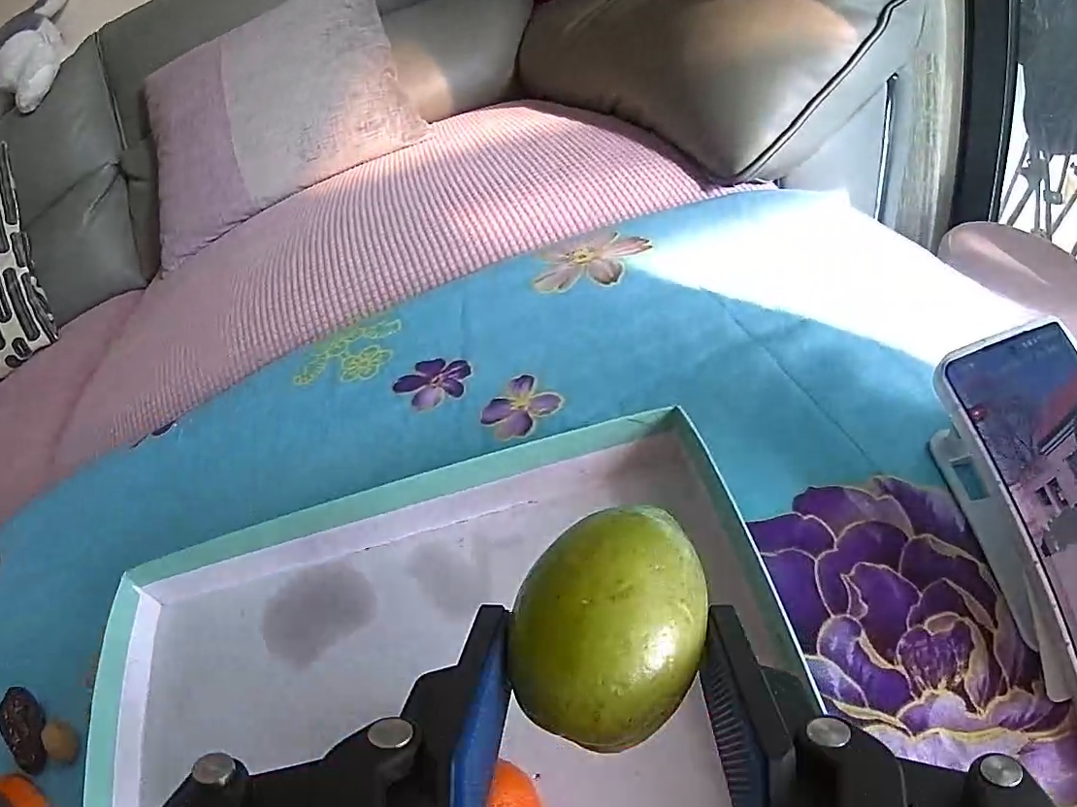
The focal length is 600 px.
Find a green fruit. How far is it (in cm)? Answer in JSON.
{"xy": [608, 628], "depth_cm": 10.2}
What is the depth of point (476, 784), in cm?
7.9
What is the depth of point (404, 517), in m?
0.248
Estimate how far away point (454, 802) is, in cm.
7.1
